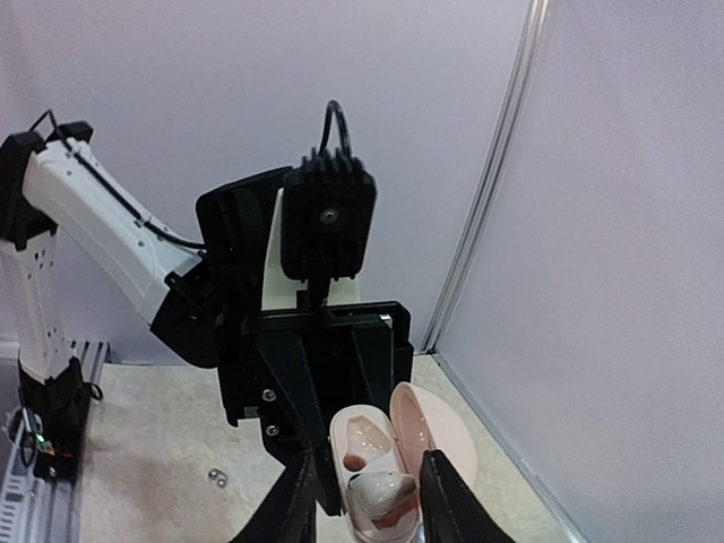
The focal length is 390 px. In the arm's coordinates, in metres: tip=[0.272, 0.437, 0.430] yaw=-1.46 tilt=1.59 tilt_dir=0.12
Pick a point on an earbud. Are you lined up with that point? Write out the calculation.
Earbud: pixel (382, 492)
Going straight down, the gripper lands at: (363, 479)
Gap right in the picture ≈ 0.006 m
Gap up in the picture ≈ -0.004 m
Picture right, in the arm's axes = (cos(yaw), sin(yaw)) = (cos(-1.46), sin(-1.46)) = (0.111, -0.994)
Picture up, in the arm's axes = (-sin(yaw), cos(yaw)) = (0.994, 0.111)
Move = gap right × picture right + gap up × picture up = 0.006 × (0.111, -0.994) + (-0.004) × (0.994, 0.111) = (-0.003, -0.006) m
Target = tip + move = (0.272, 0.437) + (-0.003, -0.006) = (0.269, 0.431) m
Distance to move = √((-0.003)² + (-0.006)²) = 0.007 m
Lined up (within 0.02 m)? 0.007 < 0.02, so yes
